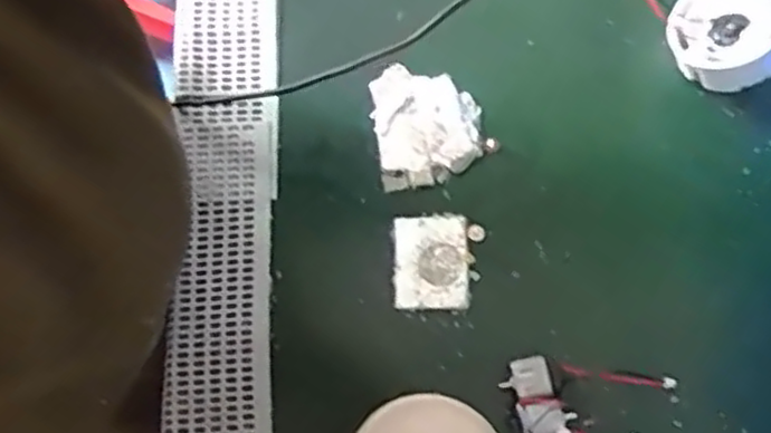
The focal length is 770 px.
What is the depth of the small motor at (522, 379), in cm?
36.0
